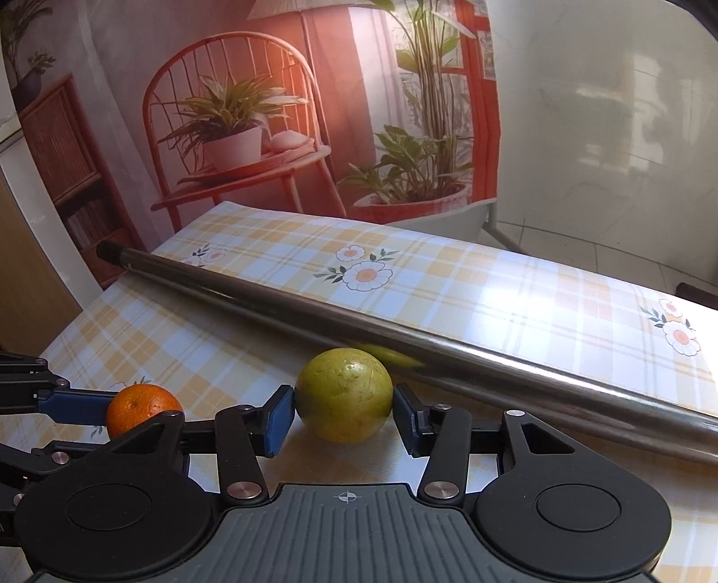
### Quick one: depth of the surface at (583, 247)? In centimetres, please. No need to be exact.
approx. 98 centimetres

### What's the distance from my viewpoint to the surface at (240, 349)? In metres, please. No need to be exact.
approx. 0.24 metres

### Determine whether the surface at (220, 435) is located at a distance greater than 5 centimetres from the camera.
yes

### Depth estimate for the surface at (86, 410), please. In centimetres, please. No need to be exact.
approx. 12 centimetres

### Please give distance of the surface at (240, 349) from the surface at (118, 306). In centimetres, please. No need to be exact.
approx. 20 centimetres

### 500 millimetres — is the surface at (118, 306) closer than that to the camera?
yes

